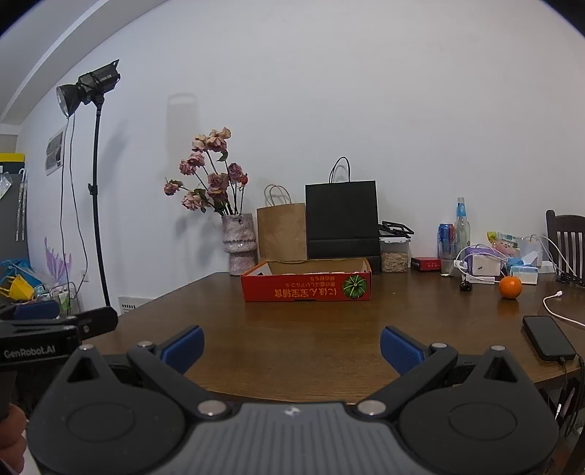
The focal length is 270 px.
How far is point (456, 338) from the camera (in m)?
0.395
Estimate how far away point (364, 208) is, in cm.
90.4
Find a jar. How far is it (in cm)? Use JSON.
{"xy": [393, 248], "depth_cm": 91.5}
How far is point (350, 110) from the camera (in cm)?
95.2
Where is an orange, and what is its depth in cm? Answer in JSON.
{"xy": [510, 286], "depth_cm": 50.6}
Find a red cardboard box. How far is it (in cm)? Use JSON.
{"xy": [315, 279], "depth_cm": 66.0}
